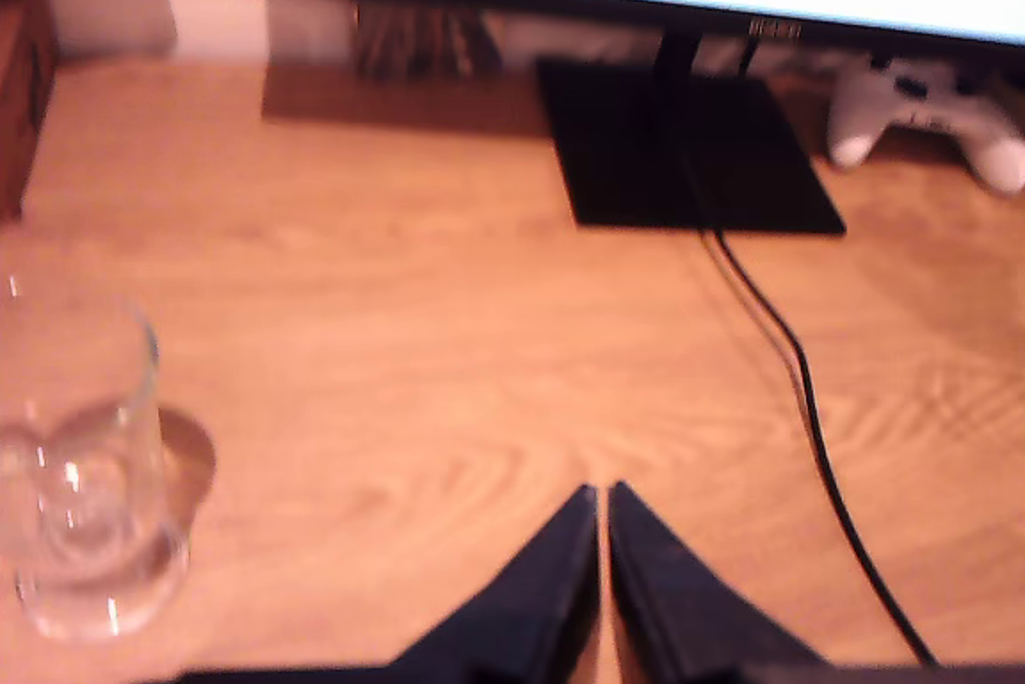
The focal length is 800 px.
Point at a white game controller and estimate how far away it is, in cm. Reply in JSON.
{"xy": [879, 91], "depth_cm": 58.9}
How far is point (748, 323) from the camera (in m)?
0.457
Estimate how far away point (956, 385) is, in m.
0.461
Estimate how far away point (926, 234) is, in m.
0.559
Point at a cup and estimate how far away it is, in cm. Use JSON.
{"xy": [93, 545], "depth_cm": 26.9}
